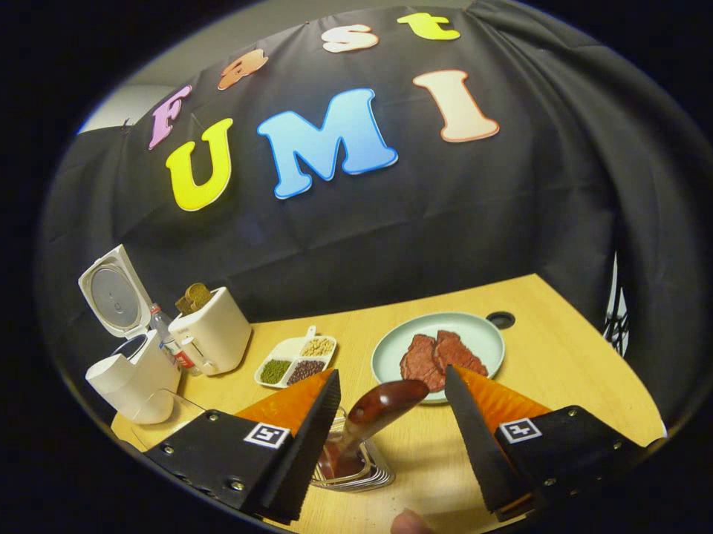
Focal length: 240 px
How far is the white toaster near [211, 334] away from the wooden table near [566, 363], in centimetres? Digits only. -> 63.0
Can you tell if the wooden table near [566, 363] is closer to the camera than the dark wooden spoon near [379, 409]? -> no
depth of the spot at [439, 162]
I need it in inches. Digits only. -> 19.6
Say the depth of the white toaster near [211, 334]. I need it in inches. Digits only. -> 16.8
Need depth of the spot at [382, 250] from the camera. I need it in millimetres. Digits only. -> 612
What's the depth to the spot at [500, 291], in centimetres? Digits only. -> 41.2
